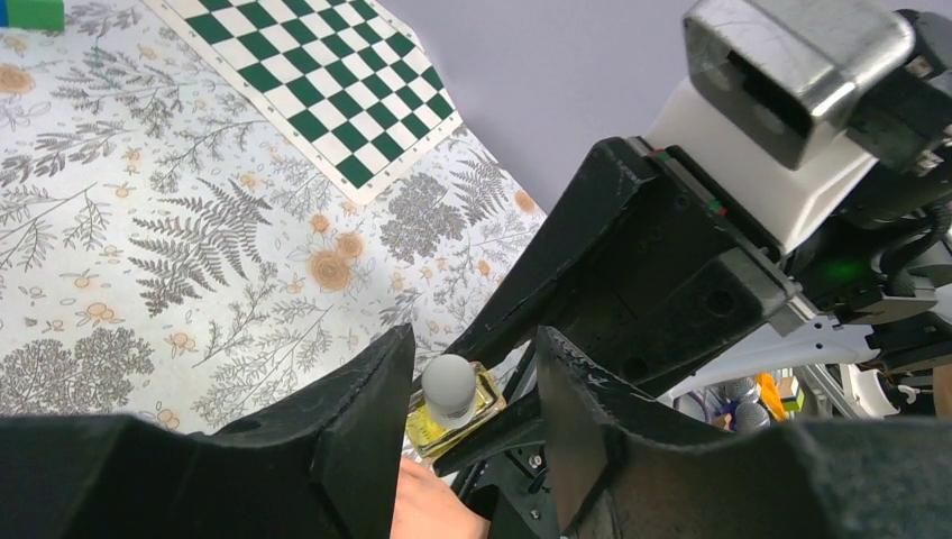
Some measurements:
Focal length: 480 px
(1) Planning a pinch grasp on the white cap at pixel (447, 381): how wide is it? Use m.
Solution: Approximately 0.015 m.
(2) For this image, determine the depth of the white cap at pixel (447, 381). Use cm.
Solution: Around 13.8 cm.
